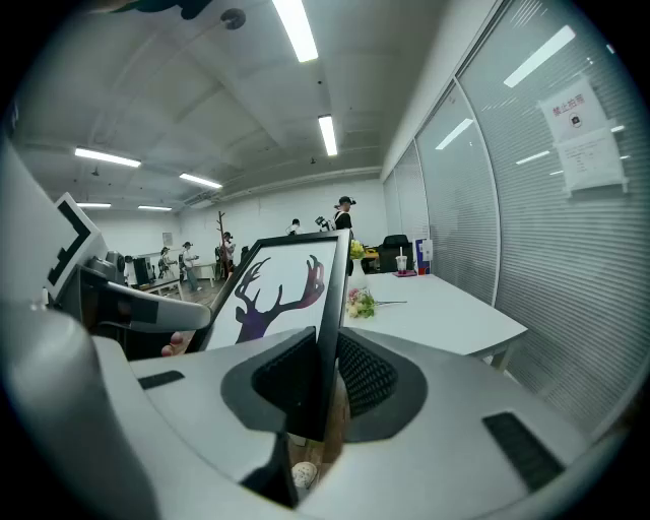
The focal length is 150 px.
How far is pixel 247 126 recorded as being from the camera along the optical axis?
2.382 meters

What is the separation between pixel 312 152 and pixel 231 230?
3.740 meters

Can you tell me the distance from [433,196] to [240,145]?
4.064 m

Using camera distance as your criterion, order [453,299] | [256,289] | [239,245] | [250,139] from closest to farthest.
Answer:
1. [256,289]
2. [453,299]
3. [250,139]
4. [239,245]

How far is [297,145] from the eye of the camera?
322.9 centimetres

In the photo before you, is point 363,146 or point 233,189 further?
point 233,189

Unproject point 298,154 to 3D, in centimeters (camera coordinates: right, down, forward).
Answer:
(-76.2, -266.5, 357.6)

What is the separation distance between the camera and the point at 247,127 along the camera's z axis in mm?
2408

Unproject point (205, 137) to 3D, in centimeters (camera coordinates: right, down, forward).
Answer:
(-264.6, -258.6, 230.8)

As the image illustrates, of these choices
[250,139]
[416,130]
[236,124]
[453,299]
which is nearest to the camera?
[453,299]

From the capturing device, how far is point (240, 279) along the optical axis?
0.549 ft

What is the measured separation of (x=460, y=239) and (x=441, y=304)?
0.986 m

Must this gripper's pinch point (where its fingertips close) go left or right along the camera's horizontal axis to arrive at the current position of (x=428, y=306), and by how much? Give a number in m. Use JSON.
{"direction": "right", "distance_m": 0.477}

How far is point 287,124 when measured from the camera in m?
2.530

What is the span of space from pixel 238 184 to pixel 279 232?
6.955 feet

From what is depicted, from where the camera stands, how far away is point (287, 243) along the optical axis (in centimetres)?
20.2

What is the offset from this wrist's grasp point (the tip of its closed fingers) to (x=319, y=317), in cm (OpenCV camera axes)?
(0.1, -0.1, 1.7)

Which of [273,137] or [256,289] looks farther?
[273,137]

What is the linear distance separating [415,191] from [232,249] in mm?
4503

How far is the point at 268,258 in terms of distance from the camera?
0.611 feet

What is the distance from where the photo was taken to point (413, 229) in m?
2.295

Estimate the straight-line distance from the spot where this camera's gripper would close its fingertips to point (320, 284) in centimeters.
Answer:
4.5

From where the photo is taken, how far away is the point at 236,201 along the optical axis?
4.802m

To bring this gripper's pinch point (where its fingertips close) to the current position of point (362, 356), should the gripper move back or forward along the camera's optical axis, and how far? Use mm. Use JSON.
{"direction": "back", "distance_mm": 30}

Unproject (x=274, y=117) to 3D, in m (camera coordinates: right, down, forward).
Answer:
(-1.012, -2.689, 2.280)

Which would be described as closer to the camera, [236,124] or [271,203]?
[236,124]

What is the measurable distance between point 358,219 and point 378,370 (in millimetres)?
4378
